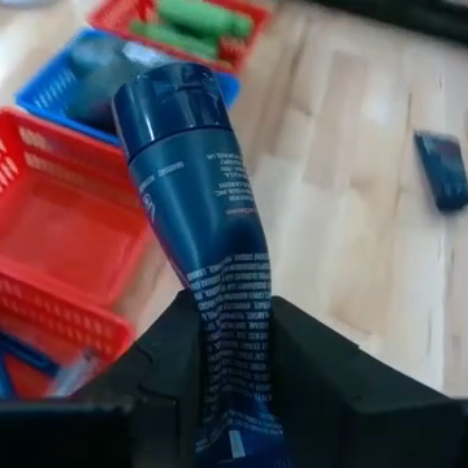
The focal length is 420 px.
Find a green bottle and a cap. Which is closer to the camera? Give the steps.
Green bottle: pixel (200, 47), depth: about 43.0 cm
Cap: pixel (169, 103), depth: about 9.4 cm
Compare the depths: 9.4 < 43.0
Closer to the camera: cap
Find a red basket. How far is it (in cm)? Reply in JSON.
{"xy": [30, 195], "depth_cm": 34.5}
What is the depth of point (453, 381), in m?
0.302
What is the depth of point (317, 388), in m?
0.068
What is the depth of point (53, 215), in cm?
33.8
